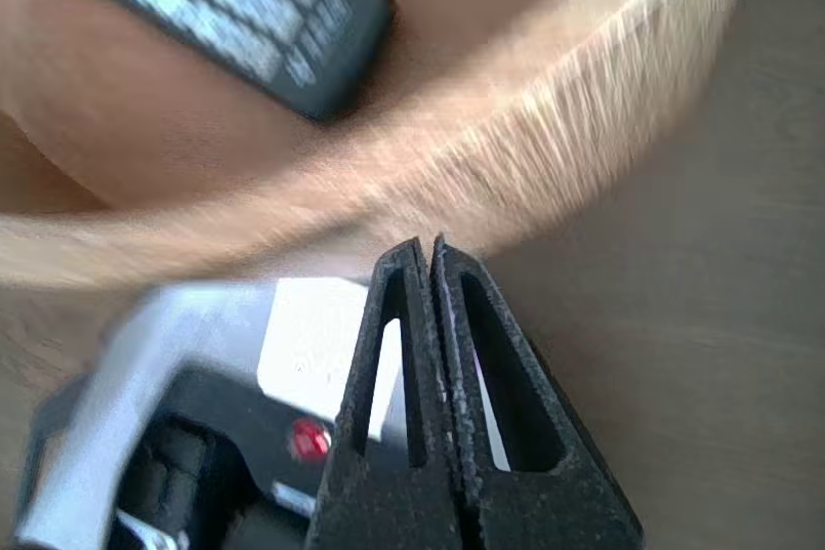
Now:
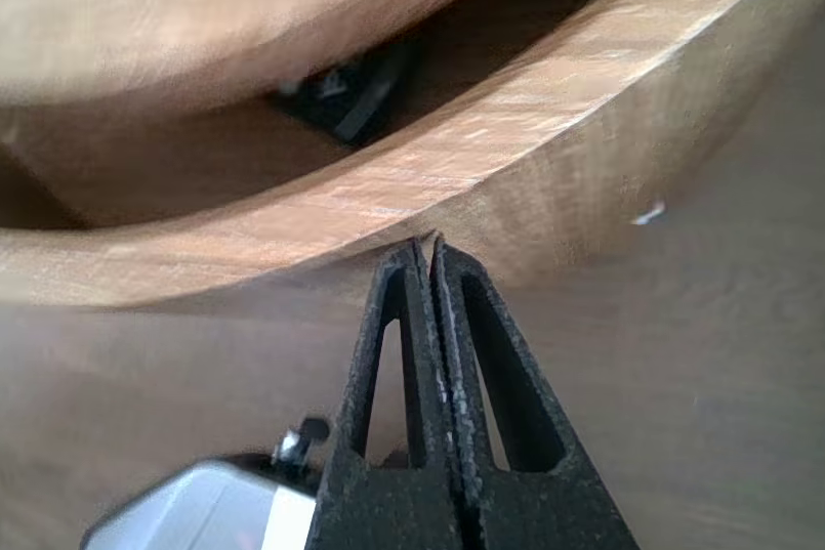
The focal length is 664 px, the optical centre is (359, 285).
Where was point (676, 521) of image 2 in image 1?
[672, 337]
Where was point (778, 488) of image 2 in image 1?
[773, 301]
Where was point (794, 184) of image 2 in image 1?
[812, 1]
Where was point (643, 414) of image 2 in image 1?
[646, 236]
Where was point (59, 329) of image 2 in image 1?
hidden
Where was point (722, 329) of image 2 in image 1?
[728, 150]
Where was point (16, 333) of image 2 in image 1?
hidden
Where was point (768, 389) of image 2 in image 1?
[770, 207]
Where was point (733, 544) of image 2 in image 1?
[725, 356]
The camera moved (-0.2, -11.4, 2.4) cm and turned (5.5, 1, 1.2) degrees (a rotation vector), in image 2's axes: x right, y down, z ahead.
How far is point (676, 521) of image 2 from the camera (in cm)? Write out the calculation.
Match in image 1: (672, 337)
Lens distortion: small
With the camera's turn undone = (672, 337) rotated by (-5.5, -1, -1.2) degrees = (663, 395)
Parallax in y = 395 − 521 = -126 px
Pixels from centre = 395 − 285 = 110 px
Depth = (focal length × move down − pixels from centre × move ahead) ÷ parallax = (664 × (-11.4) − 110 × 2.4) ÷ (-126) = (-7569.6 − 264) ÷ (-126) = -7833.6 ÷ (-126) = 62.2 cm
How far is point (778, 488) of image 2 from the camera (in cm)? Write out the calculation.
Match in image 1: (773, 301)
Lens distortion: small
With the camera's turn undone = (773, 301) rotated by (-5.5, -1, -1.2) degrees = (761, 356)
Parallax in y = 356 − 488 = -132 px
Pixels from centre = 356 − 285 = 71 px
Depth = (focal length × move down − pixels from centre × move ahead) ÷ parallax = (664 × (-11.4) − 71 × 2.4) ÷ (-132) = (-7569.6 − 170.4) ÷ (-132) = -7740 ÷ (-132) = 58.6 cm
